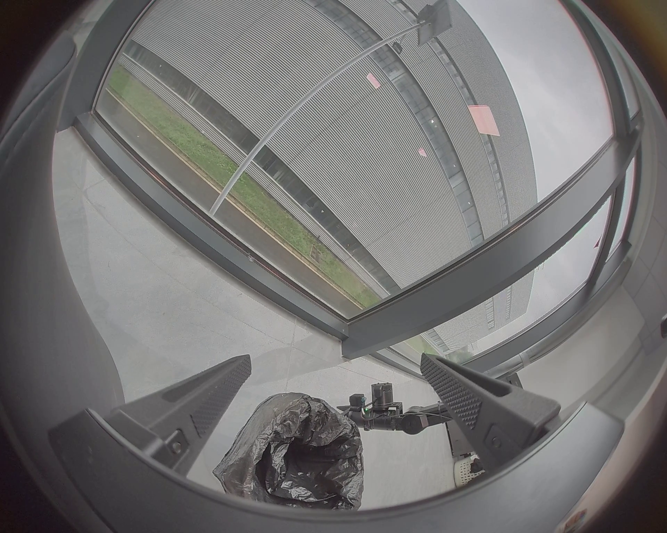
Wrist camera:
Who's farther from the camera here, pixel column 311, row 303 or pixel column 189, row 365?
pixel column 311, row 303
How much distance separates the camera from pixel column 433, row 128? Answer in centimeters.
34.9
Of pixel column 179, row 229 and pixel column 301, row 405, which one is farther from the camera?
pixel column 179, row 229
